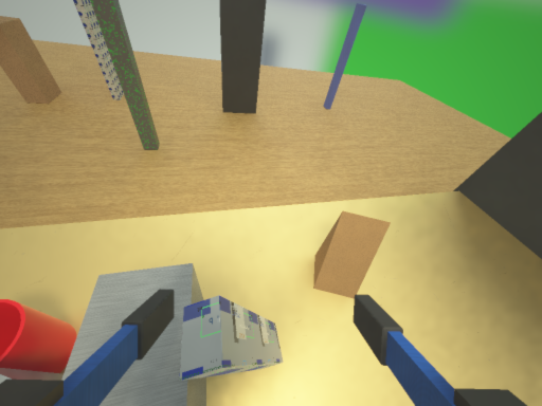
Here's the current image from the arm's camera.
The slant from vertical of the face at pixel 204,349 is 65 degrees.
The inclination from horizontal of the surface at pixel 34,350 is 90 degrees.
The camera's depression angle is 46 degrees.
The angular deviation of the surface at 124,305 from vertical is 90 degrees.
